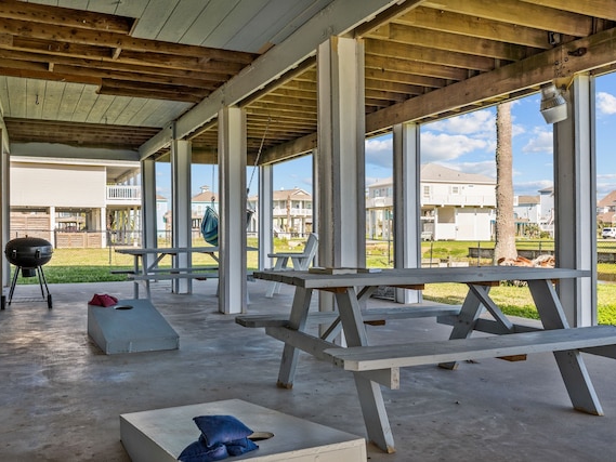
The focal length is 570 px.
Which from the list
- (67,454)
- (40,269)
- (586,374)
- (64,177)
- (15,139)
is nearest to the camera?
(67,454)

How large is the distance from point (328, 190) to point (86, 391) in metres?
2.07

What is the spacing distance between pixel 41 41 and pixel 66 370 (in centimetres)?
308

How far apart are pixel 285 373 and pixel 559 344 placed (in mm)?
1604

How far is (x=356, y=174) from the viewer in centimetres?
411

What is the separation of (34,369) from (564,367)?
350 centimetres

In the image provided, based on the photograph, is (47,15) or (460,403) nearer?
(460,403)

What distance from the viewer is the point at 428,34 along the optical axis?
4788mm

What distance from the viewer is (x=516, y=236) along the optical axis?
13024 mm

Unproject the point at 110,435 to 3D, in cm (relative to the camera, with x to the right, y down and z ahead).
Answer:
(-94, 97, 271)

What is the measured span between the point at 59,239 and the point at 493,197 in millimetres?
14700

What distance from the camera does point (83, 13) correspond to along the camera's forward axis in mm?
4575

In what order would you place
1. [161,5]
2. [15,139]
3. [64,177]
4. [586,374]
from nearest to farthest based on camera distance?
[586,374], [161,5], [15,139], [64,177]

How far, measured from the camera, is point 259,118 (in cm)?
846

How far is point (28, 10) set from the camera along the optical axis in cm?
443

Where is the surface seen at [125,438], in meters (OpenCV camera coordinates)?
(-0.81, 0.92, 2.52)

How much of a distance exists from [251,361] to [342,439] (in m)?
2.26

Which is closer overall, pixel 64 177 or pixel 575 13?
pixel 575 13

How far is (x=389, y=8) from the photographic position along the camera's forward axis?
11.7ft

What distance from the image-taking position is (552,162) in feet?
16.7

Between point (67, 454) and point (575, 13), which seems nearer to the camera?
point (67, 454)

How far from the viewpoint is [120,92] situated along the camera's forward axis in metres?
7.06

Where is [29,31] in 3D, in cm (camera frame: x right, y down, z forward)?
(-234, -168, 479)
